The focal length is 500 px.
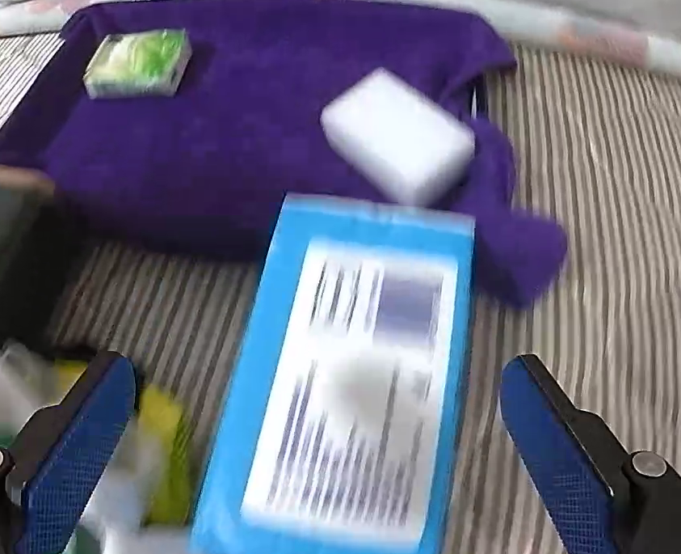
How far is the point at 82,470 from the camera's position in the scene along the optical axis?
0.267 ft

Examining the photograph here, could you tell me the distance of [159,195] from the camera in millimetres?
292

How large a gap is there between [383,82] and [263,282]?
0.153m

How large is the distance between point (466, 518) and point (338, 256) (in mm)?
139

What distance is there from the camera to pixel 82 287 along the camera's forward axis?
27.3 cm

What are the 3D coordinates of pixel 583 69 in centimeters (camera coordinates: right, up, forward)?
(20.4, 16.5, 35.0)

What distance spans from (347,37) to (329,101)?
6.1 cm

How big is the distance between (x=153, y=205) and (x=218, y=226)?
0.041 m

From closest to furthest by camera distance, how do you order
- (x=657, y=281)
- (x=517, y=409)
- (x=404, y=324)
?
(x=517, y=409) < (x=404, y=324) < (x=657, y=281)

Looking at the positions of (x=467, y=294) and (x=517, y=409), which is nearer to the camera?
(x=517, y=409)

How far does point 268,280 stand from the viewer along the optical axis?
20.7cm

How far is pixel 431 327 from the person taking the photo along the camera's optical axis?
7.63 inches

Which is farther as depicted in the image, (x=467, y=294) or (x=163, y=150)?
(x=163, y=150)

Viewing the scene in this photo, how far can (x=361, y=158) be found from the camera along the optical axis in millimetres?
282

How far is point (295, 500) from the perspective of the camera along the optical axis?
16.5cm

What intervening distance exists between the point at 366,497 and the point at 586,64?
37.1 cm

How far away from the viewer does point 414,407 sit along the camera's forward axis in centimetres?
18.0

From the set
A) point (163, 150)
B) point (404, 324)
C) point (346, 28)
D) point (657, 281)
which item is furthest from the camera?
point (346, 28)

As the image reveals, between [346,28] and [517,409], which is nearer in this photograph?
[517,409]

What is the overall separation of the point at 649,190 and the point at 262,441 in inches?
11.56

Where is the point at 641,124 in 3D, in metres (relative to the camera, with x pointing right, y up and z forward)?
(0.235, 0.110, 0.322)

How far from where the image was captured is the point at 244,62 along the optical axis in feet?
1.153

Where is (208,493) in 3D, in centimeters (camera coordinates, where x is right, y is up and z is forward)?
(-4.8, -8.1, 16.7)
